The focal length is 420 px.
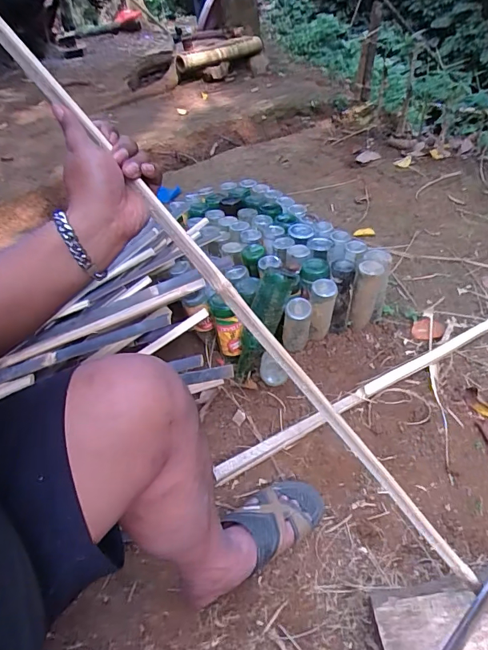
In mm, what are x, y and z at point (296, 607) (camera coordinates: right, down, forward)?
(85, 458, 704)

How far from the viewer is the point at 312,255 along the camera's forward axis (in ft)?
3.44

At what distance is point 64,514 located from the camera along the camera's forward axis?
1.327 feet

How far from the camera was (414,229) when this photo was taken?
142.5cm

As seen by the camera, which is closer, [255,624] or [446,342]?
[255,624]

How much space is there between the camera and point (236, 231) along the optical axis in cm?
115.6

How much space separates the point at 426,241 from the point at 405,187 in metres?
0.44

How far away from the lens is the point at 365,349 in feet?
3.42

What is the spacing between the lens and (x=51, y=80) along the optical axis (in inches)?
15.63

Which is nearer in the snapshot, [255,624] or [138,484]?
[138,484]

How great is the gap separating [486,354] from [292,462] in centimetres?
55.4

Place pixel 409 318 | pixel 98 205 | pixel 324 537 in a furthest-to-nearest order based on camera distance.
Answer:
pixel 409 318 → pixel 324 537 → pixel 98 205

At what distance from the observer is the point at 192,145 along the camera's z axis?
2464 millimetres

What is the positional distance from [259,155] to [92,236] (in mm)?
1842

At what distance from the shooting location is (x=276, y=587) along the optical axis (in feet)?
2.38

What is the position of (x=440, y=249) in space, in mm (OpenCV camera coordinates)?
(627, -240, 1342)

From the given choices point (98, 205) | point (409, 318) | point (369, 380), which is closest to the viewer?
point (98, 205)

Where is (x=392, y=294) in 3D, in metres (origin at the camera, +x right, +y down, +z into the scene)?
(0.426, -0.088, 1.211)

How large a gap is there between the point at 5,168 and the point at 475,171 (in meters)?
2.36

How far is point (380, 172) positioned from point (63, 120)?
1.67m

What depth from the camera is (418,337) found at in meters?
1.08

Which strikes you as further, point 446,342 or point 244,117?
point 244,117

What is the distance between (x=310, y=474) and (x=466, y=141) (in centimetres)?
231.2
